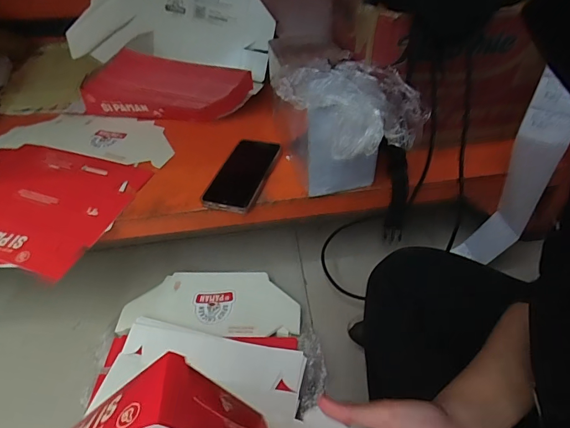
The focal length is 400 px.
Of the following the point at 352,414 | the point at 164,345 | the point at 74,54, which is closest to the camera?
the point at 352,414

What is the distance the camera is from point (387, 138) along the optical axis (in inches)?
20.20

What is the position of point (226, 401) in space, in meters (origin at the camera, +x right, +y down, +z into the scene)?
(-0.045, 0.143, 0.310)

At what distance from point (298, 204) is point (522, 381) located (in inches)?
14.34

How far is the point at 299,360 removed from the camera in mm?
597

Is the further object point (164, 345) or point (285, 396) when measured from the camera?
point (164, 345)

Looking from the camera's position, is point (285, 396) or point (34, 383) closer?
point (285, 396)

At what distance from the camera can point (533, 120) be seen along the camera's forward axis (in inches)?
21.18

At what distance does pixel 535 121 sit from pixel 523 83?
0.09 metres

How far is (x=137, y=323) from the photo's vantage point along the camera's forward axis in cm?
65.5

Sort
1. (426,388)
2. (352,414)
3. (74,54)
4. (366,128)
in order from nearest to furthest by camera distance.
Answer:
1. (352,414)
2. (366,128)
3. (426,388)
4. (74,54)

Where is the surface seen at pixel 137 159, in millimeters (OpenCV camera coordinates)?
(-256, -94, 702)

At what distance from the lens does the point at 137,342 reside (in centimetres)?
64.0

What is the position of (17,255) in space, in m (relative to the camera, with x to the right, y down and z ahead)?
(-0.368, 0.057, 0.556)

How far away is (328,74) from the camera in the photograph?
0.54m

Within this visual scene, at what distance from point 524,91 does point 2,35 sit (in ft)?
3.43

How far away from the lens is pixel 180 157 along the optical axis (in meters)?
0.71

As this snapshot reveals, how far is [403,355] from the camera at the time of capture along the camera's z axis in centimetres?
56.7

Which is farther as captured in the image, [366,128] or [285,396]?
[285,396]

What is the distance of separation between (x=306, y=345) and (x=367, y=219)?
0.24 metres

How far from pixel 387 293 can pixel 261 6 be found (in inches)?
22.24

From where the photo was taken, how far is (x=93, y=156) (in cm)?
70.4

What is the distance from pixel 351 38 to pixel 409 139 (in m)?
0.22
